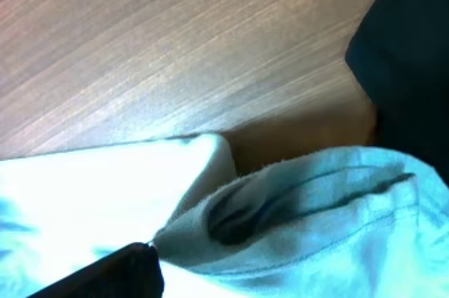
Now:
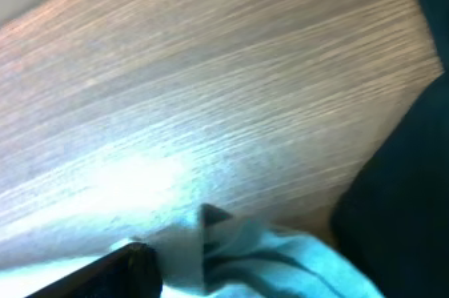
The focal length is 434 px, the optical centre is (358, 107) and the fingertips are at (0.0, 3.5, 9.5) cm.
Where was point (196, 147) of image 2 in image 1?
[235, 26]
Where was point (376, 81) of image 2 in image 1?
out of view
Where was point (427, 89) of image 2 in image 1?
out of view
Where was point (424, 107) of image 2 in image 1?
out of view
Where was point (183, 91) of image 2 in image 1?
out of view
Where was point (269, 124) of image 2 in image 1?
out of view
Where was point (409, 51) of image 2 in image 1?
out of view
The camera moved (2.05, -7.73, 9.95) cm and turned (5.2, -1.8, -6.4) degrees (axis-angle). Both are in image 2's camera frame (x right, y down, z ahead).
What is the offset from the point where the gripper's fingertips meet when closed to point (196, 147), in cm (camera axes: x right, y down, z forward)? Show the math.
Match in image 1: (235, 26)
Lens distortion: small
Corrected for the turn = (235, 26) rotated by (-5.2, 1.8, 6.4) degrees = (259, 54)
Parallax in y = 54 − 147 = -93 px
Pixels from centre = 54 − 107 = -53 px
Depth = (focal length × move down − pixels from centre × move ahead) / parallax = (434 × (-7.73) − (-53) × 9.95) / (-93) = (-3354.82 − (-527.35)) / (-93) = -2827.47 / (-93) = 30.4 cm
Right of the camera = (x − centre x) × depth / focal length = (196 − 358) × 30.4 / 434 = -11.3 cm
Down from the camera = (y − centre y) × depth / focal length = (147 − 107) × 30.4 / 434 = 2.8 cm
From the fingertips = (right, down, depth) − fingertips = (-11.3, 2.8, 30.4) − (0.0, 3.5, 9.5) = (-11.3, -0.7, 20.9) cm
Between the fingers? no
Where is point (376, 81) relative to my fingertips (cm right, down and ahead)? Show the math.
Match in image 1: out of view, so can't triangulate
Estimated depth ≈ 26.9 cm
Right of the camera = (x − centre x) × depth / focal length = (376 − 358) × 26.9 / 434 = 1.1 cm
Down from the camera = (y − centre y) × depth / focal length = (81 − 107) × 26.9 / 434 = -1.6 cm
From the fingertips = (right, down, depth) − fingertips = (1.1, -1.6, 26.9) − (0.0, 3.5, 9.5) = (1.1, -5.1, 17.4) cm
Between the fingers? no
